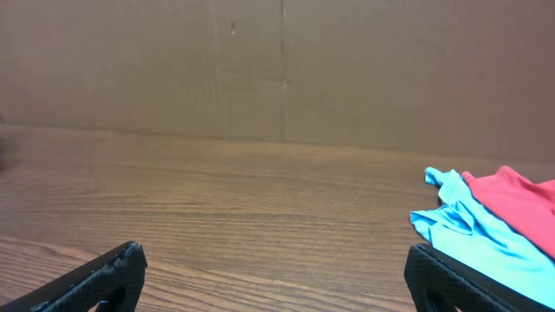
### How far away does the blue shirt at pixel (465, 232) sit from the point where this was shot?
35.4 centimeters

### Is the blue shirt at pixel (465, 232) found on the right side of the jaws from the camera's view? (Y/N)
Y

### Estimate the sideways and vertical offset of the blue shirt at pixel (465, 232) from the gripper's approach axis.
24.1 centimeters right, 16.6 centimeters down

